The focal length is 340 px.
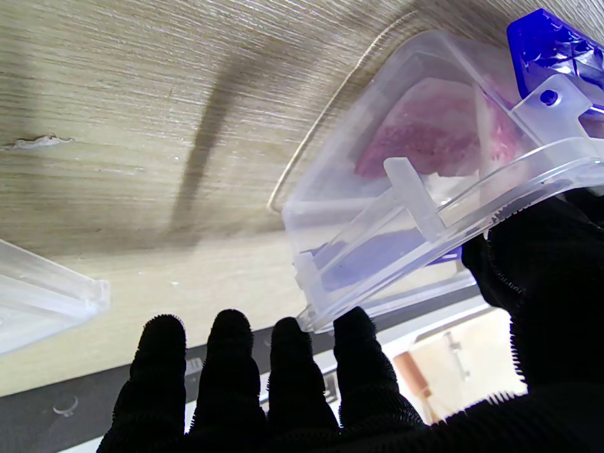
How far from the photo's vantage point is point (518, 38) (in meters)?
0.108

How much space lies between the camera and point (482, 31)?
12.3cm

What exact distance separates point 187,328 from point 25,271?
0.208 metres

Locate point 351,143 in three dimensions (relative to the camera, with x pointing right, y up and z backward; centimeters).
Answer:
(1.9, 3.1, -12.9)

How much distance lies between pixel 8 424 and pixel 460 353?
0.767 m

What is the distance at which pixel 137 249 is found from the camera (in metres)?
0.180

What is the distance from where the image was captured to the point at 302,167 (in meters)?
0.152

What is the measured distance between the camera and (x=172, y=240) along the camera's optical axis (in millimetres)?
185

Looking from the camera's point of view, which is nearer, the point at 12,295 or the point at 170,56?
the point at 170,56

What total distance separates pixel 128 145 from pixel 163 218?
52 mm

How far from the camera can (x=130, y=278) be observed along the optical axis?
8.20 inches

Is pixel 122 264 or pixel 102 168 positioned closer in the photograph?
pixel 102 168

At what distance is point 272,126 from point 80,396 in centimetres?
40.5

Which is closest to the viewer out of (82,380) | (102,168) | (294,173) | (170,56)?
(170,56)

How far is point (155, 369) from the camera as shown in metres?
0.105

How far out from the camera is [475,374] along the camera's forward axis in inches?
29.05

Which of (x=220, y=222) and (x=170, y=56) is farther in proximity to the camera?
(x=220, y=222)

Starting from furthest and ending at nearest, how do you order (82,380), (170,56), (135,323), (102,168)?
(82,380) → (135,323) → (102,168) → (170,56)

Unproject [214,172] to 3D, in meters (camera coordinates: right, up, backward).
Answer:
(-0.036, 0.023, -0.144)

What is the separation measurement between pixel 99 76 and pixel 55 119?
0.020 m

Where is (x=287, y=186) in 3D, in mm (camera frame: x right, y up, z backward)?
(-7, 20, -169)

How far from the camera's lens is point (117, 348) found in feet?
1.106

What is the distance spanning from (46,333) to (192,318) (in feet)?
0.437
